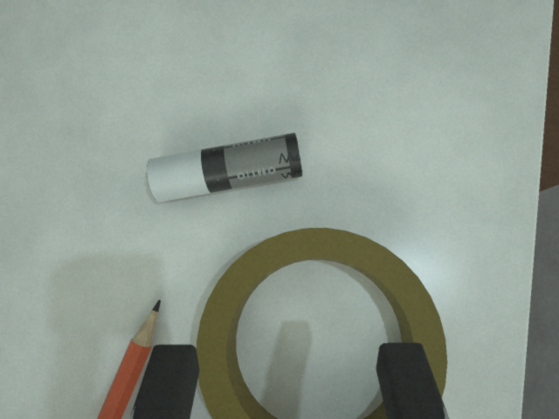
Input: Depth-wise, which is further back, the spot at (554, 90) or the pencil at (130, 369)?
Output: the spot at (554, 90)
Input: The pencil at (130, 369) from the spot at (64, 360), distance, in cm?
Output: ~3.8 centimetres
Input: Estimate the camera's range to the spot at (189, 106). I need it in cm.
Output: ~21.6 centimetres
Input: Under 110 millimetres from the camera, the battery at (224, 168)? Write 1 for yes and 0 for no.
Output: 0
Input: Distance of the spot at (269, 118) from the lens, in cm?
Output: ~21.3 centimetres
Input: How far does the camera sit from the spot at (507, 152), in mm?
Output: ~202 millimetres
